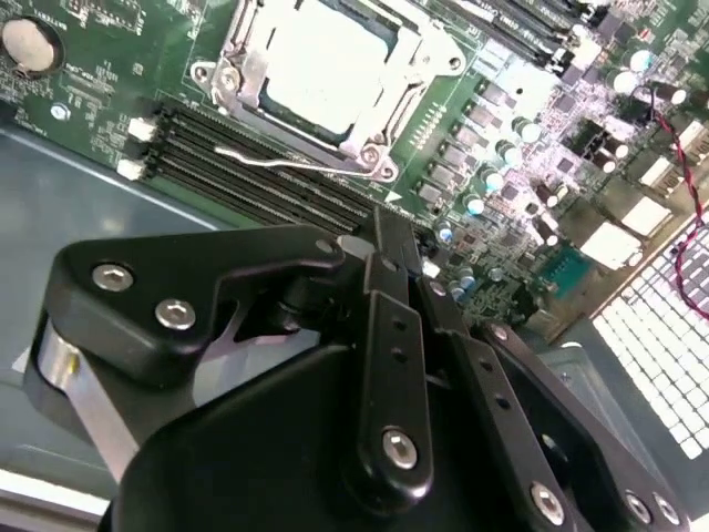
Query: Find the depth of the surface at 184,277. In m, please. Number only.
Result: 0.081
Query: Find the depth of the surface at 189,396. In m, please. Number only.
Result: 0.074
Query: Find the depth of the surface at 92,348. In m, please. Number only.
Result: 0.070
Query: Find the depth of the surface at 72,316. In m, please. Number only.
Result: 0.069
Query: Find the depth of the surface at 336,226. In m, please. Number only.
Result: 0.228
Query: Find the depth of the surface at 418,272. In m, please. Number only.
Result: 0.130
